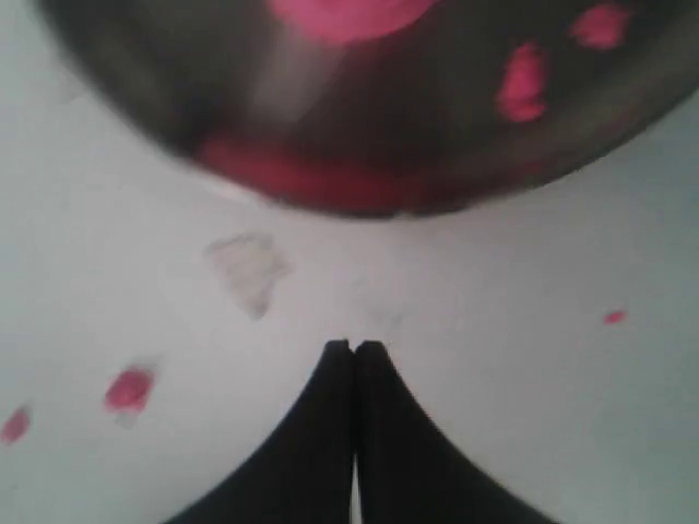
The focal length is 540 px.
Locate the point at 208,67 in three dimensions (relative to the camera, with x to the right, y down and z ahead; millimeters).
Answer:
(-47, -57, 180)

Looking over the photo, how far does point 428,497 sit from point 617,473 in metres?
0.167

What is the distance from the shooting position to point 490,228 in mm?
187

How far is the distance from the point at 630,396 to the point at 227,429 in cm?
14.6

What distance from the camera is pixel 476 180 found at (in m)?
0.176

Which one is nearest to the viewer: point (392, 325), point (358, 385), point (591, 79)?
point (358, 385)

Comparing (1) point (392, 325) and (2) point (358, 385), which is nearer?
(2) point (358, 385)

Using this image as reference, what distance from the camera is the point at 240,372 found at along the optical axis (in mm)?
199

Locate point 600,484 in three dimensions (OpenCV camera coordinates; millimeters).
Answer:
(91, 89, 196)

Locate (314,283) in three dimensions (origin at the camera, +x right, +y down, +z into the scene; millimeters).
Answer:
(-12, 16, 193)

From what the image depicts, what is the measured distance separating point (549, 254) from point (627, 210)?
29 mm

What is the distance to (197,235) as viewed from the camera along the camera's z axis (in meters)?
0.192

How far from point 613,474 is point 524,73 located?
0.145 meters

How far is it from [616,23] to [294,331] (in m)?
0.147

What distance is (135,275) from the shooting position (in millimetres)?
195

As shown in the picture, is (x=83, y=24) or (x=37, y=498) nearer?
(x=83, y=24)

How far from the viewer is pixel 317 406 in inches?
3.43

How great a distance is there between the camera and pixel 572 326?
189 mm

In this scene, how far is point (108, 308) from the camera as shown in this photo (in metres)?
0.197

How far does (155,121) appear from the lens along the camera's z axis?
17.7 cm

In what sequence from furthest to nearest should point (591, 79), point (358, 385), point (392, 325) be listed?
point (392, 325)
point (591, 79)
point (358, 385)

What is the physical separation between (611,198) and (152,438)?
18.6 centimetres

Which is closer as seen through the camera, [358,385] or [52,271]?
[358,385]
